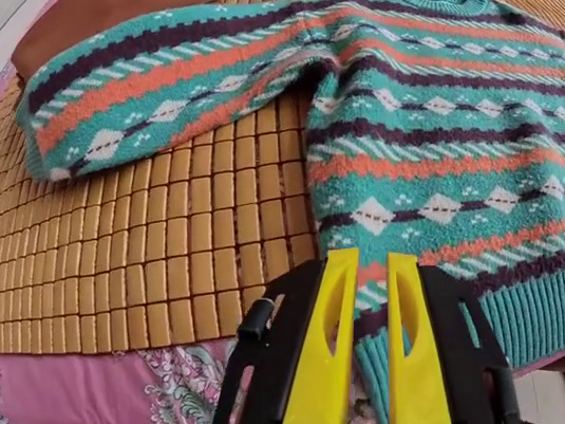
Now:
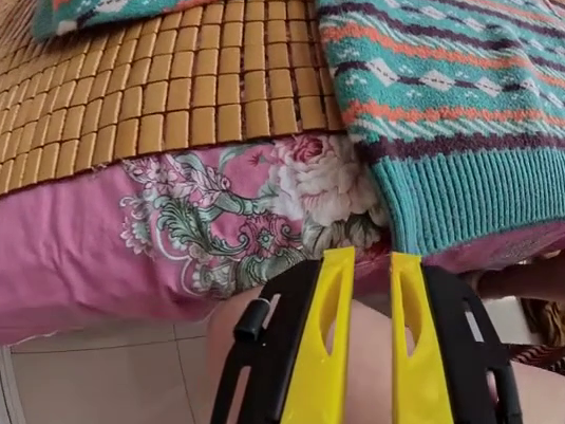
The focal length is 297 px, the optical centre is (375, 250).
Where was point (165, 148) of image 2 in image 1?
[174, 341]
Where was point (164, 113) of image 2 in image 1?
[167, 302]
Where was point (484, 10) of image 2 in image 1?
[502, 81]
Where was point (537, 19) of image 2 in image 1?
[564, 77]
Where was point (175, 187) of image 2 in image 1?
[190, 382]
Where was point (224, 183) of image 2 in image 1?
hidden
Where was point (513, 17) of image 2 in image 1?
[537, 82]
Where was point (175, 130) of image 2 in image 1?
[180, 322]
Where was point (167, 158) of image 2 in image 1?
[178, 350]
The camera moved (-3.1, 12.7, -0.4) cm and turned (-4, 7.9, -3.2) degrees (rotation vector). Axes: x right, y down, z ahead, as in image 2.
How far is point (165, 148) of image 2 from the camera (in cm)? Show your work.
In image 1: (174, 341)
Lens distortion: too large to triangulate
Depth by eye: about 18.4 cm
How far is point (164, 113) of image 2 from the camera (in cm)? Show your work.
In image 1: (167, 302)
Lens distortion: too large to triangulate
Depth by eye: about 18.8 cm
